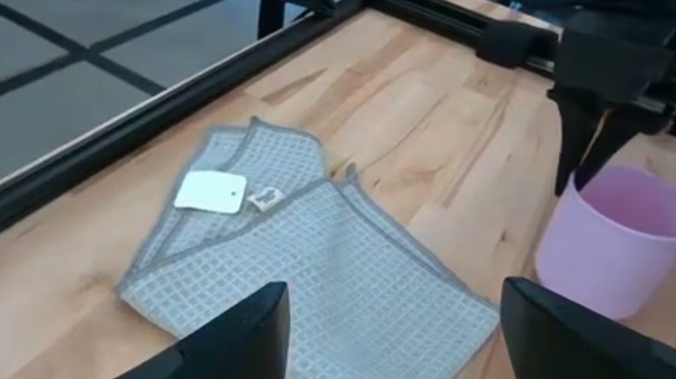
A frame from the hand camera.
I'd like the distance from the camera to point (194, 251). Answer in inches. Round it. Answer in JSON.
Answer:
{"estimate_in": 13}
I need the actual distance from point (494, 228) to point (17, 30), not the on-screen one. Answer in inches. Round it. Answer in JSON.
Answer:
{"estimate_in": 95}
Which is the closer of the two, point (17, 30) or point (476, 116)? Answer in JSON.
Answer:
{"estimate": "point (476, 116)"}
Compute the depth of point (172, 273) in camera coordinates. Answer in inches. Round it. Answer in JSON.
Answer:
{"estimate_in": 12}
Give the depth of point (494, 228) relative to the camera. Answer in inches. Round it. Answer in JSON.
Answer:
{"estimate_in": 17}
Estimate depth: point (228, 214). Answer in inches. Round it. Answer in JSON.
Answer:
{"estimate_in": 15}
the depth at point (131, 86) in inches? Round it. Answer in JSON.
Answer:
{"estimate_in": 80}
